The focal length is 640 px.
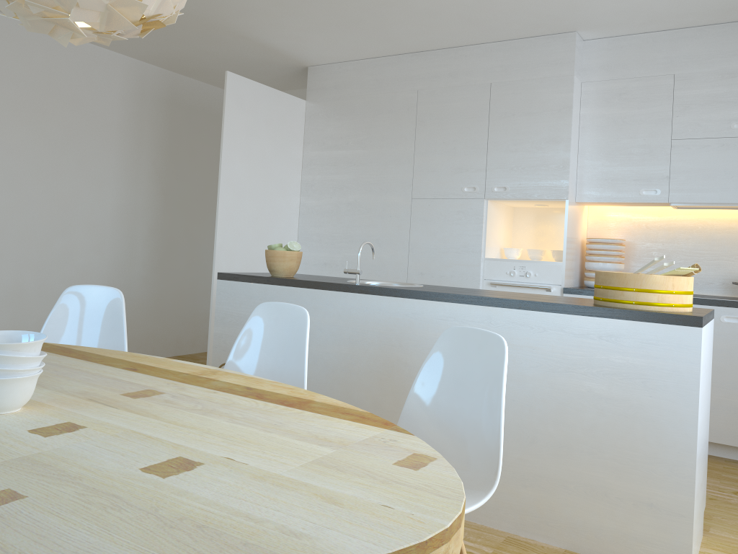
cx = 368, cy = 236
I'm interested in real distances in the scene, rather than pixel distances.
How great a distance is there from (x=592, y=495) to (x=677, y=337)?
691 millimetres

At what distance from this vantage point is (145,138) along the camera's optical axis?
578 centimetres

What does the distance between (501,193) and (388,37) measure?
4.66 feet

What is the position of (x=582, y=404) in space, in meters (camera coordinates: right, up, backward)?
(0.83, -0.65, -2.48)

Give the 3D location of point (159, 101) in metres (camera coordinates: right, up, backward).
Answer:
(-1.94, 1.25, -5.91)

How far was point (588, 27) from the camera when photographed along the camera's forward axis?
14.1 feet

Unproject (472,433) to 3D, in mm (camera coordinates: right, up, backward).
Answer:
(294, -560, -1812)

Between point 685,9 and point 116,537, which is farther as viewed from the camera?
point 685,9

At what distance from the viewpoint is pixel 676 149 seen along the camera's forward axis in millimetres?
4177

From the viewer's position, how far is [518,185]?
4519mm

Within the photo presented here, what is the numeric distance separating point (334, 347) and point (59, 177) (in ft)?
10.6

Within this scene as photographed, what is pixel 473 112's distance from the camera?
15.5 ft

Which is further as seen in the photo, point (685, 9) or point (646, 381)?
point (685, 9)

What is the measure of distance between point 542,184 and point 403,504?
12.2 feet

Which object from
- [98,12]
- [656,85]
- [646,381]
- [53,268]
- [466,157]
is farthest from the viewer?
[53,268]

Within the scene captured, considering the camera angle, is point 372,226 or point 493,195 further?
point 372,226

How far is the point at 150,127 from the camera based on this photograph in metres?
5.83

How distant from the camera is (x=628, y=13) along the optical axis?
13.1 feet

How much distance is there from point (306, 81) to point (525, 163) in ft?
8.29

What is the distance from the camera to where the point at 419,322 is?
9.42 feet

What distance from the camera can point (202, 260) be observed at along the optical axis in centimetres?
643

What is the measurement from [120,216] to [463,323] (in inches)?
153

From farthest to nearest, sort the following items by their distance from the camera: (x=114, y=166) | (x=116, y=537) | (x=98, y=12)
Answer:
(x=114, y=166)
(x=98, y=12)
(x=116, y=537)
